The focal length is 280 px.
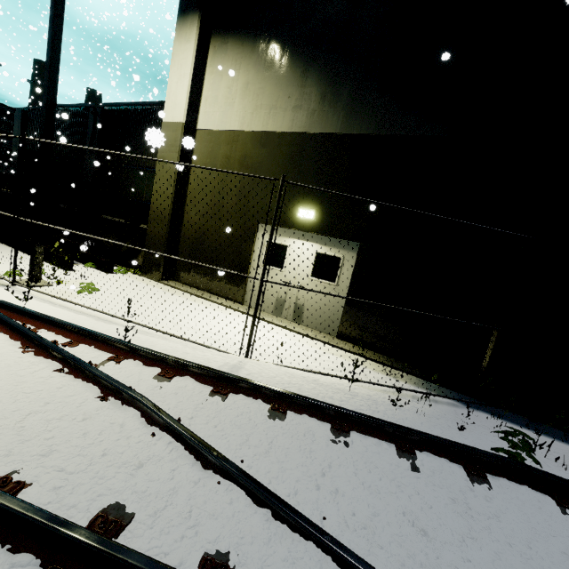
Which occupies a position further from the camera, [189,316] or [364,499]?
[189,316]

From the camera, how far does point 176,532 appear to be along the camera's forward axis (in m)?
1.81

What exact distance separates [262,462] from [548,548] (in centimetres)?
240

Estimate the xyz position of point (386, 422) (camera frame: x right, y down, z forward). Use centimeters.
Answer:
(115, 157, 322)

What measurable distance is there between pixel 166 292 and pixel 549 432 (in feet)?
29.8

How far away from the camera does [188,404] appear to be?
312 cm

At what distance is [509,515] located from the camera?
253 cm

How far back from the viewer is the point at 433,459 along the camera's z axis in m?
3.03

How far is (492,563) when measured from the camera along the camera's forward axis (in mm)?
2059

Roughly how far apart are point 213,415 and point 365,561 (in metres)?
1.80

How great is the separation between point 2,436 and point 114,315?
342 centimetres

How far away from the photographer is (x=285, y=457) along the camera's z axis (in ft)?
8.73

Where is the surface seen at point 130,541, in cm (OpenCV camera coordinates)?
(-93, 154, 171)

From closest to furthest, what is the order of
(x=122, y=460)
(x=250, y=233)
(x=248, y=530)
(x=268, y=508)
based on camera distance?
(x=248, y=530), (x=268, y=508), (x=122, y=460), (x=250, y=233)

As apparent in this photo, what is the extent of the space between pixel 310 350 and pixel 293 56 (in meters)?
7.59

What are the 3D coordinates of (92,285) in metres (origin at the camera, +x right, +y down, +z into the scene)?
(-4.59, 0.03, 6.78)

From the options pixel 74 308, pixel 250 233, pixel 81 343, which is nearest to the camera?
pixel 81 343

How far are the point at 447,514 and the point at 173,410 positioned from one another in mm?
2688

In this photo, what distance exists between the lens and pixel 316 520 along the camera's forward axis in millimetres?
2094

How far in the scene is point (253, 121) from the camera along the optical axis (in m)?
8.14

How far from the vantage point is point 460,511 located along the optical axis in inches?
96.7

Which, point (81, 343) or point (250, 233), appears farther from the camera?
point (250, 233)

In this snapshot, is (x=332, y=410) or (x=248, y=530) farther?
(x=332, y=410)
